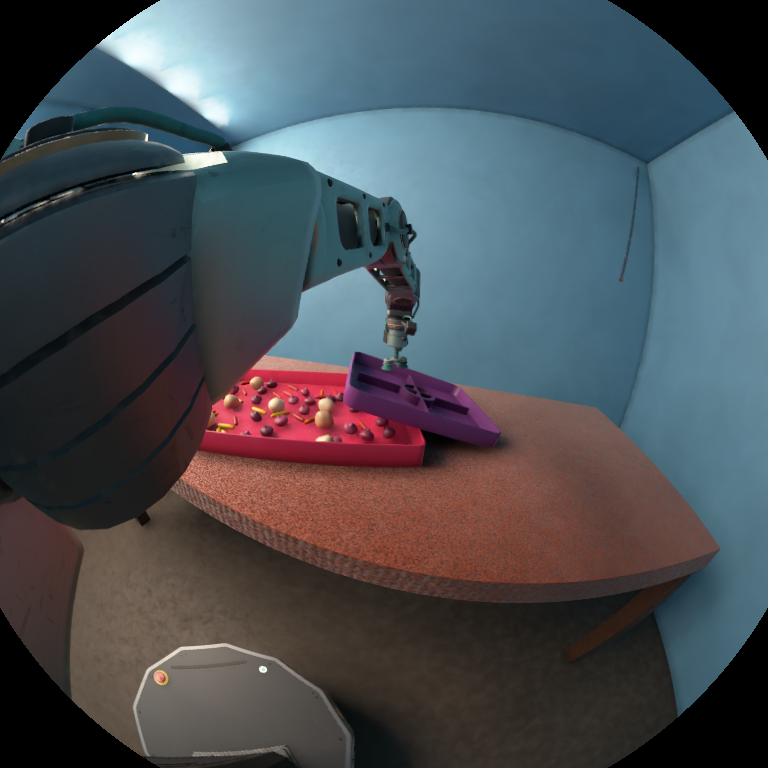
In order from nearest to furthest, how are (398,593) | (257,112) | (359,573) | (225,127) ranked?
(359,573) → (398,593) → (257,112) → (225,127)

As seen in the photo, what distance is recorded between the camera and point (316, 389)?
3.120 ft

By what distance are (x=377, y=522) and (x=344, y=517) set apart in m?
0.057

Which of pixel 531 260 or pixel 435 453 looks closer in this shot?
pixel 435 453

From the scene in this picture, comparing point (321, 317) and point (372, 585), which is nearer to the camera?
point (372, 585)

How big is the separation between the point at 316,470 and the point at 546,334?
137.2 centimetres

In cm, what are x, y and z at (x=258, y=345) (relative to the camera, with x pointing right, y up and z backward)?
(-5.3, 1.6, -10.3)

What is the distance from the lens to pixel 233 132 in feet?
3.674

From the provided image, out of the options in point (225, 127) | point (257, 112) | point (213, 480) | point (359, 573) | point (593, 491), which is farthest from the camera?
point (225, 127)

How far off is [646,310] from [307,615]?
2337 mm

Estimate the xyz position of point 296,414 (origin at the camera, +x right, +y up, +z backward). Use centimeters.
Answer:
(-24.7, -8.6, -72.5)

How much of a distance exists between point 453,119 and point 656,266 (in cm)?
152.4

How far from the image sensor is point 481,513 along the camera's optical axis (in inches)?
17.37

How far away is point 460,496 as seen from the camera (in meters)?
0.488

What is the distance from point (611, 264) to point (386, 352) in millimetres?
1490

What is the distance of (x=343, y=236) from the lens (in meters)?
0.186

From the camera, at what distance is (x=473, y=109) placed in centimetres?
93.3

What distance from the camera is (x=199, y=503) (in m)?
0.428

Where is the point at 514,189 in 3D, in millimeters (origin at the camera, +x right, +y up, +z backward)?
(719, 1072, -1080)

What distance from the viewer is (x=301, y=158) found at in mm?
1279

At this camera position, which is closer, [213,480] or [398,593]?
[213,480]

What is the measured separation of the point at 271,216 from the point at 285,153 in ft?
6.787

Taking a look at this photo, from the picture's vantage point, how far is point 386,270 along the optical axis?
0.429 m
